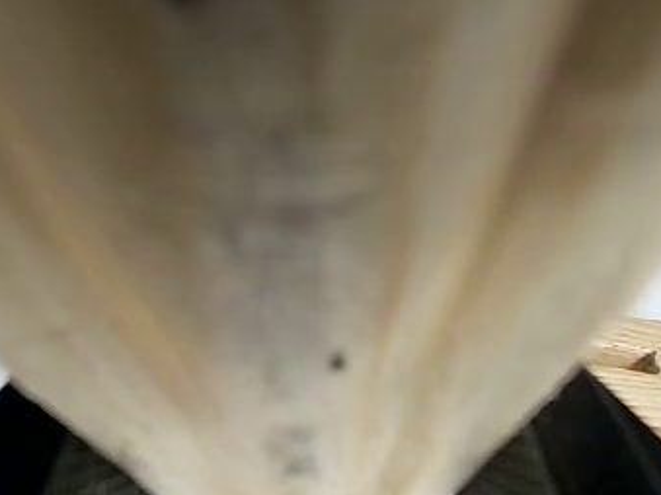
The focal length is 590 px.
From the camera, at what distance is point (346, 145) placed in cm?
5.5

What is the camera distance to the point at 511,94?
2.17 inches

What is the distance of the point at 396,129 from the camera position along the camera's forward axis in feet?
0.180

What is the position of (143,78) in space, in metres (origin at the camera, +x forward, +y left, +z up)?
(0.054, 0.017, 0.015)

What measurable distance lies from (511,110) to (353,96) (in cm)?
1.5

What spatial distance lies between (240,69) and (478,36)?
0.070 ft

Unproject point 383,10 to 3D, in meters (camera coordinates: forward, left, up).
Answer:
(0.051, -0.004, 0.020)

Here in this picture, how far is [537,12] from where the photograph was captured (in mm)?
52

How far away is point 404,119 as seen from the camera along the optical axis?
2.15 inches

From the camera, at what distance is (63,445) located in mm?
63

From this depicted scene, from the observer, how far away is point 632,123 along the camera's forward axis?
0.057 m

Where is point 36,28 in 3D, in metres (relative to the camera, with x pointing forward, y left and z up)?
(0.054, 0.027, 0.020)

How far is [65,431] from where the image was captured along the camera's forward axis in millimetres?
65

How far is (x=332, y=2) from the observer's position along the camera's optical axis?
0.165 ft
